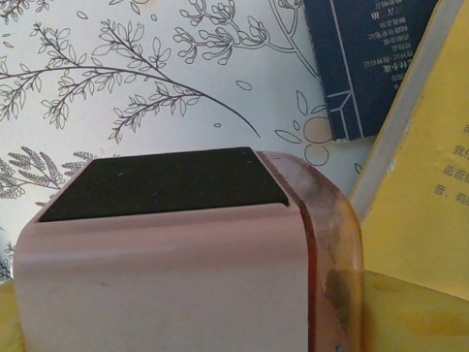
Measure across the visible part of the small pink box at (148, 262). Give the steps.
Real size ≈ 5.9 cm
Edges: (14, 262), (362, 262)
Apparent size = 362 − 14 = 348 px
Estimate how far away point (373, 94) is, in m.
0.141
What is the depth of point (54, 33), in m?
0.167
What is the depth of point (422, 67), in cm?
13.2
